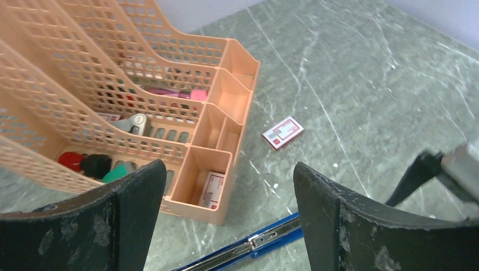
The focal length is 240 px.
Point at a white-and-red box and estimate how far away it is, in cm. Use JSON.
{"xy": [280, 135], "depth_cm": 44.6}
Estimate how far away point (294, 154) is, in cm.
43.6
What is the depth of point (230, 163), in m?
0.333
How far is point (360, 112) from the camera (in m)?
0.480
